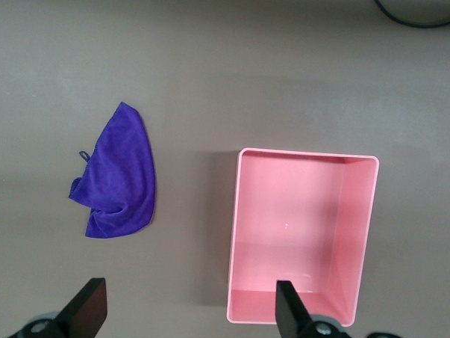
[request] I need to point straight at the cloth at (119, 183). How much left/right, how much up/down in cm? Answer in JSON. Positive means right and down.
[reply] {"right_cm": -16.9, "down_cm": -0.7}
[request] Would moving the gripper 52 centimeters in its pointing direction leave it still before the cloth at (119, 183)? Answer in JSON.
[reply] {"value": false}
